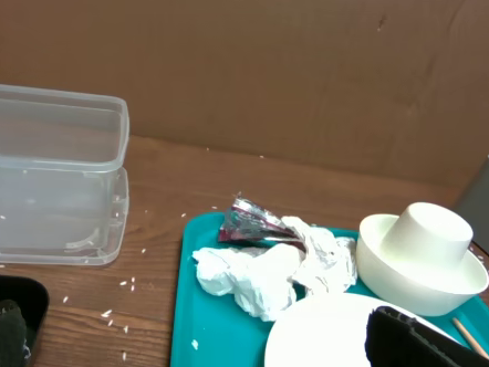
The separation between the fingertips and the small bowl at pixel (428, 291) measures 11.9 inches.
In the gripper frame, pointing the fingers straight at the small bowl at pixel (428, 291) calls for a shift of 8.0 inches to the right and 5.6 inches down.
